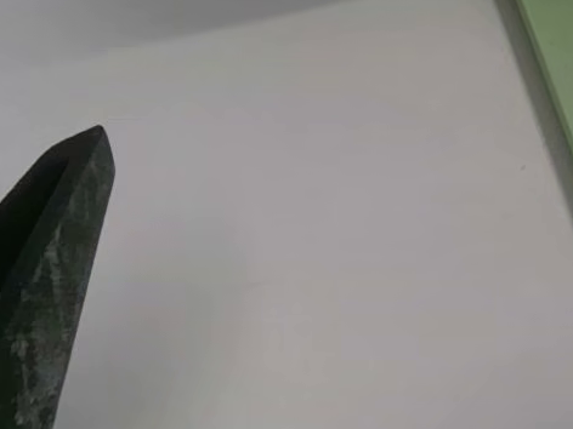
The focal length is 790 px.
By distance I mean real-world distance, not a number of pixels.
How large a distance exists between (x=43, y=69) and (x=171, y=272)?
0.124 metres

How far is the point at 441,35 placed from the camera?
37.3cm

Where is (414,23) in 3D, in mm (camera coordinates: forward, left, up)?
(376, -63, 94)

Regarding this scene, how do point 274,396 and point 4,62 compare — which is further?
point 4,62

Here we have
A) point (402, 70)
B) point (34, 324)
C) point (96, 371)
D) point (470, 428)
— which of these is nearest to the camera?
point (34, 324)

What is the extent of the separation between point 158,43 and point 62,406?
0.174 metres

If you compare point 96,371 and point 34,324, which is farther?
point 96,371

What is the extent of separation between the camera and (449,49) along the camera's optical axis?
0.370m

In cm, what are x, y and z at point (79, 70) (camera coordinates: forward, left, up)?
(38.4, 9.9, 7.0)

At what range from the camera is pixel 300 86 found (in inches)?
14.58

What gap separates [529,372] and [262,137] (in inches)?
6.16

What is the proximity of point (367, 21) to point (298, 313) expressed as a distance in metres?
0.147

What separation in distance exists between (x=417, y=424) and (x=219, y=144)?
152 mm

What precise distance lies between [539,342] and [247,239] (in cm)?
13.2

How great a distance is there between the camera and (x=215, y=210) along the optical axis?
1.161ft

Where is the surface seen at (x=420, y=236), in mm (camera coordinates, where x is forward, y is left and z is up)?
(341, -59, -10)

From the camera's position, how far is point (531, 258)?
0.333m

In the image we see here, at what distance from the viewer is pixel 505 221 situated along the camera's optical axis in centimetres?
34.0

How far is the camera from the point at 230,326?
13.24 inches

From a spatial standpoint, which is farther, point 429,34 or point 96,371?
point 429,34

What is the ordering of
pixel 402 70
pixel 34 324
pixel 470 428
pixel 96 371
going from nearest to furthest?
1. pixel 34 324
2. pixel 470 428
3. pixel 96 371
4. pixel 402 70

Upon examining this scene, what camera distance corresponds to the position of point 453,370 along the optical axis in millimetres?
321

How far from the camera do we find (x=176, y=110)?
1.219ft
